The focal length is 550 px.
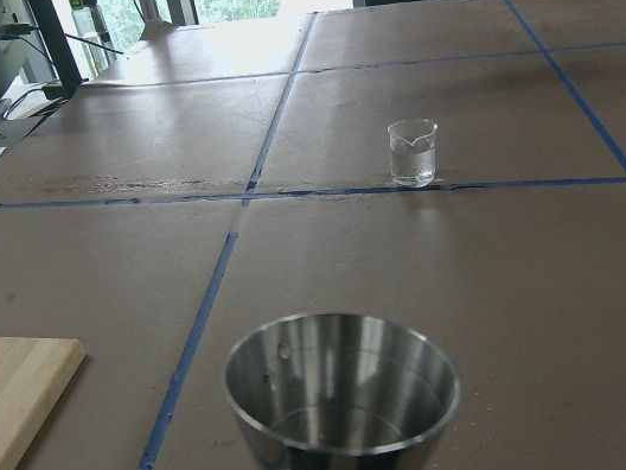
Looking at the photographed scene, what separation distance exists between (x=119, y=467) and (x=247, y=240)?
25.3cm

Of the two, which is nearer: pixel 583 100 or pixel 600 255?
pixel 600 255

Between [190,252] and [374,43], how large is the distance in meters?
0.652

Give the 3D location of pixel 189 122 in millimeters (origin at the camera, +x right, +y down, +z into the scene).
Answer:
(-185, -167, 820)

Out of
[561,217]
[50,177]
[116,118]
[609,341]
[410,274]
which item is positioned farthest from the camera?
[116,118]

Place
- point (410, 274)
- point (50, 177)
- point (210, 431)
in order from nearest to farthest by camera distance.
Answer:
point (210, 431) < point (410, 274) < point (50, 177)

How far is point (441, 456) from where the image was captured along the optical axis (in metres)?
0.333

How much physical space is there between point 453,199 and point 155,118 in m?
0.499

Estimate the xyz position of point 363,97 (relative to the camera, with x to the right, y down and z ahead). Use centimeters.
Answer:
(7.3, -20.0, 81.8)

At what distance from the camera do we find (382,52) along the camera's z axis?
97.6 cm

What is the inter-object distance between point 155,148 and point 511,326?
20.88 inches

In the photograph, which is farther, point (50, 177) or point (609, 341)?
point (50, 177)

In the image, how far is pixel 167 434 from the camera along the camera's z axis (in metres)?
0.365

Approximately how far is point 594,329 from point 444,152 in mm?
302

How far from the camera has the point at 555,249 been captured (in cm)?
48.2

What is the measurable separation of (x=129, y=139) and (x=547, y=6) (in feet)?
2.704

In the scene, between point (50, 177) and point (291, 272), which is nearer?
point (291, 272)

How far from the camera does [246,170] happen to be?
0.673m

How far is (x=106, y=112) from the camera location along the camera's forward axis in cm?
89.6

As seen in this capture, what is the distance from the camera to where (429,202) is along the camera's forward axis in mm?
567

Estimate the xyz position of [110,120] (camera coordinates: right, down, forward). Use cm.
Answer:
(-31.9, -18.0, 86.3)

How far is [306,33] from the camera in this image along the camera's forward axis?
44.62 inches

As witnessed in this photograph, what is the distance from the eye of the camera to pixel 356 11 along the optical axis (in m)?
1.236
